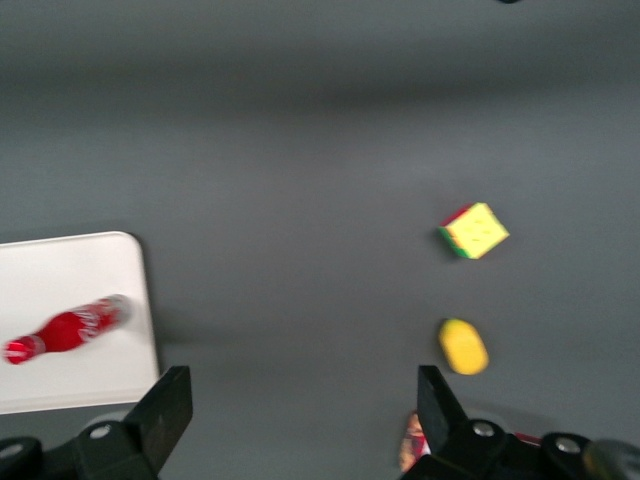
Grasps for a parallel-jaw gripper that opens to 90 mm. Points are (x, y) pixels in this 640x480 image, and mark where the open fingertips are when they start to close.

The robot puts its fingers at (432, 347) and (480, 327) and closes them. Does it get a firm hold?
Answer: Yes

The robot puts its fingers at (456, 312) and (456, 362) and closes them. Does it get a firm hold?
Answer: No

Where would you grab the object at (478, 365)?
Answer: [[438, 352], [480, 335]]

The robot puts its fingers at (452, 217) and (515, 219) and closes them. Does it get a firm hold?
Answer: No

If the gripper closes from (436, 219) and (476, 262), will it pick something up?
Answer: Yes

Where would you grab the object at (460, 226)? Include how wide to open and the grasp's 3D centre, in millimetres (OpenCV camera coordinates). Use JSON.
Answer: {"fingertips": [[453, 204], [482, 256]], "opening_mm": 86, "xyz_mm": [205, -14, 549]}

